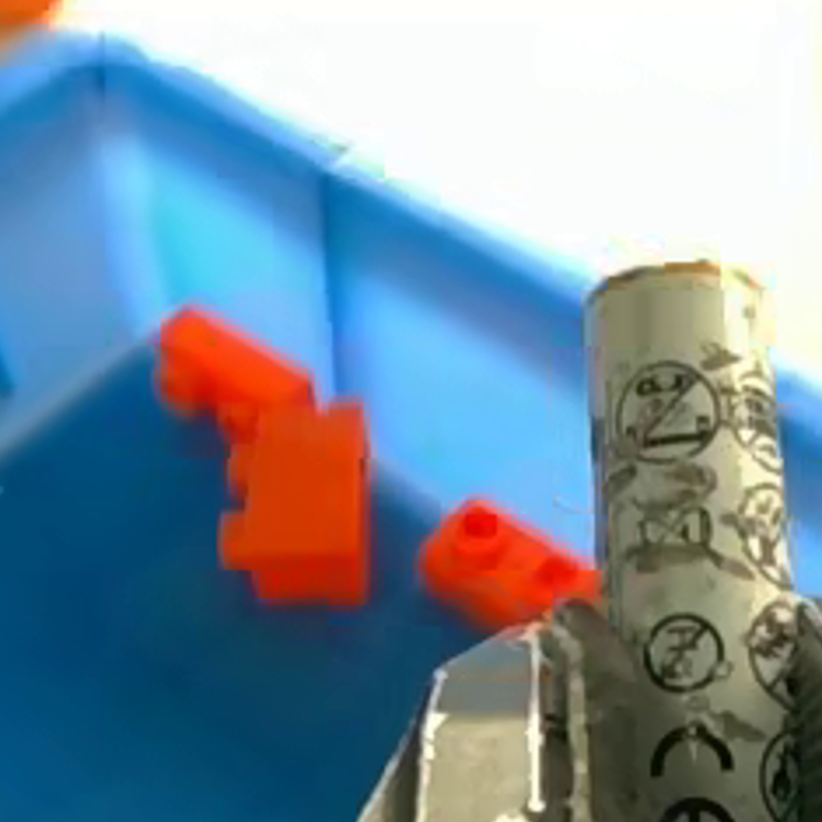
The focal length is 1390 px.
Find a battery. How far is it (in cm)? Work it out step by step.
Position in the image: (687, 470)
Endpoints: (605, 603), (793, 584)
Size in pixels = √((793 − 605)² + (603 − 584)²) = 189 px
Actual size ≈ 1.4 cm
Depth = focal length × actual size ÷ size in pixels = 1390 × 1.4 ÷ 189 = 10.3 cm
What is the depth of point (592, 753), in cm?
7.9
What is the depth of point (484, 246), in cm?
19.5
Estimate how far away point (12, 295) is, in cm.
22.8
